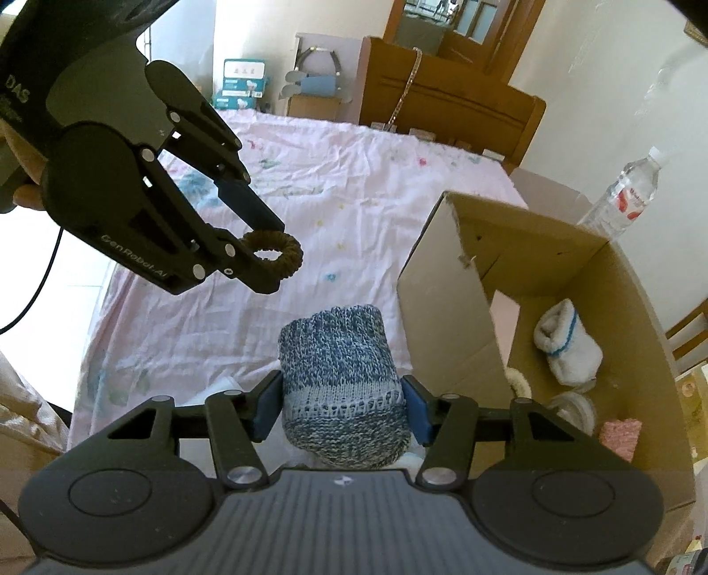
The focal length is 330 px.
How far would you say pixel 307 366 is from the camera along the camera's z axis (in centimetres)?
13.3

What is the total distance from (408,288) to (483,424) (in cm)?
17.9

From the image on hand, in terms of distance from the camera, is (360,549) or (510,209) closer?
(360,549)

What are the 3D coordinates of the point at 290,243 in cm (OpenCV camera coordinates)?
(-3.2, -3.8, 20.0)

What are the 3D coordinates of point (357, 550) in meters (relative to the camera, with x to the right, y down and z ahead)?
(0.002, 0.035, 0.037)

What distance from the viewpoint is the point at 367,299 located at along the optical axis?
10.86 inches

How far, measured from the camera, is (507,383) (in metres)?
0.130

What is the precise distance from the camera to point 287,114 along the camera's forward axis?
1448 mm

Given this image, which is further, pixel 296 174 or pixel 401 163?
pixel 401 163

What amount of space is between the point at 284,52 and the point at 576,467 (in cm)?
179.3

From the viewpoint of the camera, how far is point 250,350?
229mm

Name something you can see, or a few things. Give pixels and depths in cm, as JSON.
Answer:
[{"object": "box", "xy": [447, 301], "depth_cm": 19.1}, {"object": "rolled blue knit sock", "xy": [341, 376], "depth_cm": 12.7}]

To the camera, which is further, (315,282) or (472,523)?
(315,282)

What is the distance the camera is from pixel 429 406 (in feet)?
0.328

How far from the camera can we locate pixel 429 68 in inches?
17.88

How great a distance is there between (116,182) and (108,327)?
160mm

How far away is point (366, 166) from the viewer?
38.0 centimetres

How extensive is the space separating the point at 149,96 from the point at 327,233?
0.688ft
